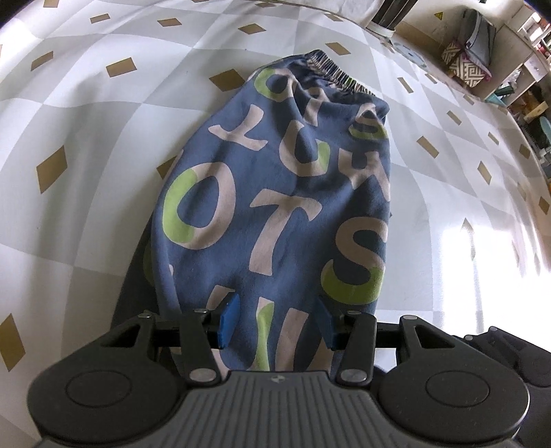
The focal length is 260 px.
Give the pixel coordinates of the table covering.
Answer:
(103, 114)

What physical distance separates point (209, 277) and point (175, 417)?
0.137 m

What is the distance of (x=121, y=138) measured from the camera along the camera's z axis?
20.3 cm

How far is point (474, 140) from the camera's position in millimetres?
445

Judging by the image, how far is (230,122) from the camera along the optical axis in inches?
9.19

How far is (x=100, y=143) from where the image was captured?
0.199m

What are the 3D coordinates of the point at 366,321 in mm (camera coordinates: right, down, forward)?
(34, 31, 90)

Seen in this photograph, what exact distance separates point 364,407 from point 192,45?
19.00 inches

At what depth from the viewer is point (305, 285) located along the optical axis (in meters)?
0.194

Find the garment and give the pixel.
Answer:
(275, 192)

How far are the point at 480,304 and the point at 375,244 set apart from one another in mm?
205

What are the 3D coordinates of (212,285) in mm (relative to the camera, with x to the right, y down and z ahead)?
(-46, 33, 177)

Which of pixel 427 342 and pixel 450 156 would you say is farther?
pixel 450 156

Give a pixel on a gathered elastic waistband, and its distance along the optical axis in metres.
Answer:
(339, 70), 0.297 metres

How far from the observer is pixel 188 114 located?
0.780 feet

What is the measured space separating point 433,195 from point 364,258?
6.71 inches

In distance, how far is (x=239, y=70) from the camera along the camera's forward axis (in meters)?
0.310

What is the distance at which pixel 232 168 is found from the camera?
0.206 meters

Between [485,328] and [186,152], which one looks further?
[485,328]

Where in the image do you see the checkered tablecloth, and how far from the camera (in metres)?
(86, 145), 0.197 metres

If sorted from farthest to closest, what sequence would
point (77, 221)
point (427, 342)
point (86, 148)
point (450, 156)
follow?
point (450, 156) > point (86, 148) > point (77, 221) > point (427, 342)
